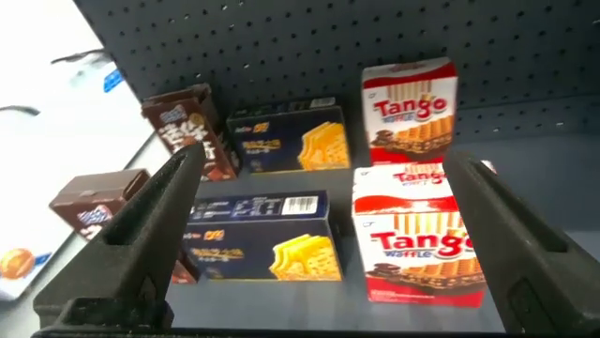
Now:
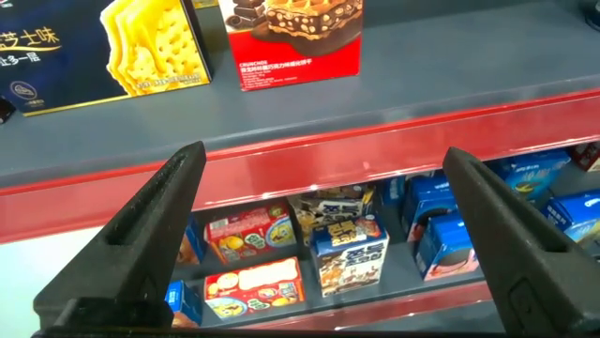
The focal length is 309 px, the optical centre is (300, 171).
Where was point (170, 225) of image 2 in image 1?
on the gripper
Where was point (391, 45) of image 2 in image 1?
hidden
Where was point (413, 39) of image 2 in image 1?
hidden
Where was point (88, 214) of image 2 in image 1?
out of view
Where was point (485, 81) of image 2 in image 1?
out of view
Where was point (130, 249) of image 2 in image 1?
on the gripper
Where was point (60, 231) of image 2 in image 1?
out of view
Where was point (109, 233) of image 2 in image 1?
on the gripper
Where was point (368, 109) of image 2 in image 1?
out of view
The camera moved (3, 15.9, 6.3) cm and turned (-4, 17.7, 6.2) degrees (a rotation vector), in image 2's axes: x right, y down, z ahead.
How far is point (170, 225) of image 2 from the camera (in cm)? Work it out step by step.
Match in image 1: it moves with the camera, so can't triangulate
Depth ≈ 9.3 cm
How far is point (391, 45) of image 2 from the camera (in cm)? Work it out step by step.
Match in image 1: hidden, so can't triangulate
Depth ≈ 26.7 cm
